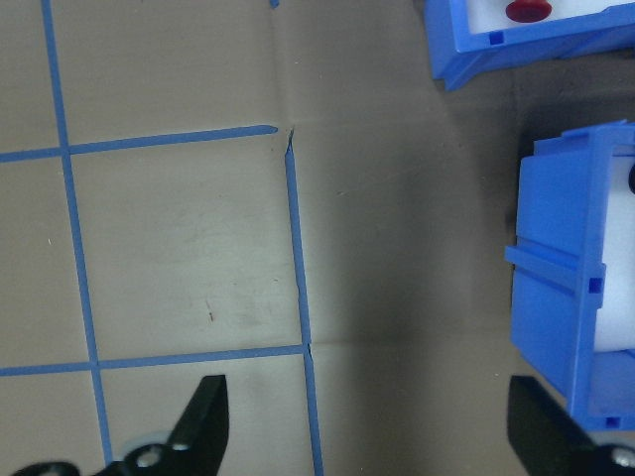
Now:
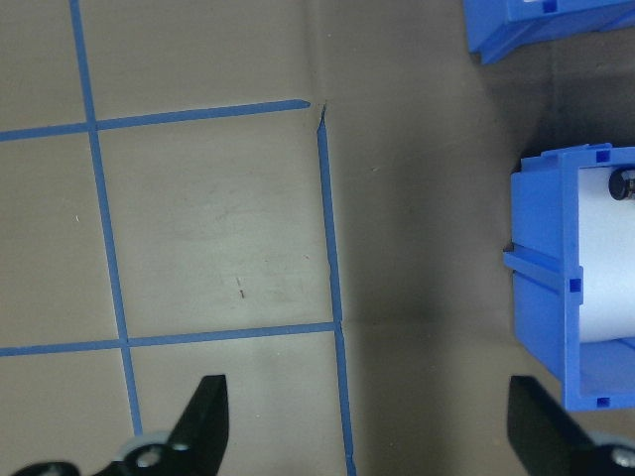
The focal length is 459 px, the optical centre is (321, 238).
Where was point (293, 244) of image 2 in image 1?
[261, 267]
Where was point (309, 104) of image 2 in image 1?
[276, 129]
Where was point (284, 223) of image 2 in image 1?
[253, 246]
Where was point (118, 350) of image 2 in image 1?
[88, 373]
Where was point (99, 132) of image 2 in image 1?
[72, 156]
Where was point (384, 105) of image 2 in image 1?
[350, 130]
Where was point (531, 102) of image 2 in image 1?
[495, 127]
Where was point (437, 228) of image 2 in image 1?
[404, 251]
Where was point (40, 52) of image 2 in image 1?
[15, 79]
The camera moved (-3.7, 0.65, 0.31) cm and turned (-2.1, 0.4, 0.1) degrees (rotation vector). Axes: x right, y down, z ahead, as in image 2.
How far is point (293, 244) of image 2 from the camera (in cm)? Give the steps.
In image 1: (261, 267)
Lens distortion: small
Without the rotation = (261, 267) rotated by (2.1, -0.4, -0.1) degrees = (258, 250)
Disparity in x = 258 - 293 = -35 px
Pixels from centre = 258 - 321 = -63 px
Depth = (focal length * move right - pixels from centre * move ahead) / disparity = (459 * (-3.7) - (-63) * 0.31) / (-35) = (-1698.3 - (-19.53)) / (-35) = -1678.77 / (-35) = 48.0 cm
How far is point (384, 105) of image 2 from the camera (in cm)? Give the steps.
In image 1: (350, 130)
Lens distortion: small
Without the rotation = (350, 130) rotated by (2.1, -0.4, -0.1) degrees = (347, 112)
Disparity in x = 347 - 384 = -37 px
Pixels from centre = 347 - 321 = 26 px
Depth = (focal length * move right - pixels from centre * move ahead) / disparity = (459 * (-3.7) - 26 * 0.31) / (-37) = (-1698.3 - 8.06) / (-37) = -1706.36 / (-37) = 46.1 cm
